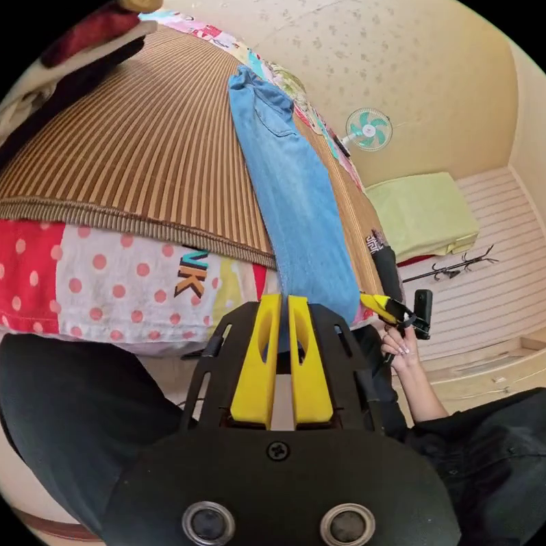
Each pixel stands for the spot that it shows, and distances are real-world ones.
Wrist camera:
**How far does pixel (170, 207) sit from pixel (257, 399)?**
143 millimeters

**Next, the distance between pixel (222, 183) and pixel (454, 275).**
2677 millimeters

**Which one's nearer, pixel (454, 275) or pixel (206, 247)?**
pixel (206, 247)

